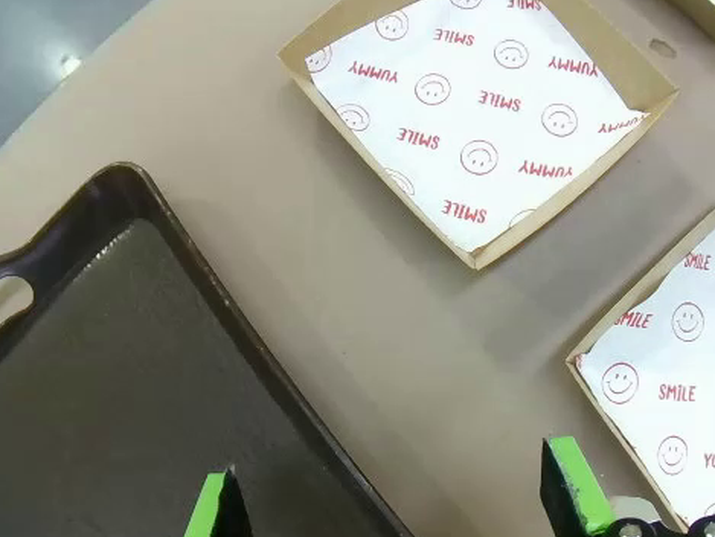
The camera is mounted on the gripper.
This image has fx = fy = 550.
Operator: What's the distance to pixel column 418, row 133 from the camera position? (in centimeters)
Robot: 26.1 centimeters.
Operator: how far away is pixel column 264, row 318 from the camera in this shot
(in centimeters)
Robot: Roughly 25.8 centimeters.
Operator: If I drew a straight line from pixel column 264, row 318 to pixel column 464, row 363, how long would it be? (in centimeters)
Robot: The distance is about 9.5 centimeters.
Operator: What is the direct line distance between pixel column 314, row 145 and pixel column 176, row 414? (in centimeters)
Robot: Close to 14.9 centimeters.
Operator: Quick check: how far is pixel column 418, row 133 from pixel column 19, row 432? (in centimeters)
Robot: Roughly 27.6 centimeters in a straight line.
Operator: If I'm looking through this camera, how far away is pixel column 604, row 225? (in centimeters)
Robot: Pixel column 604, row 225 sits about 23.8 centimeters away.
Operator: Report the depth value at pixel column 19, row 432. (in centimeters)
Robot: About 26.8 centimeters from the camera.
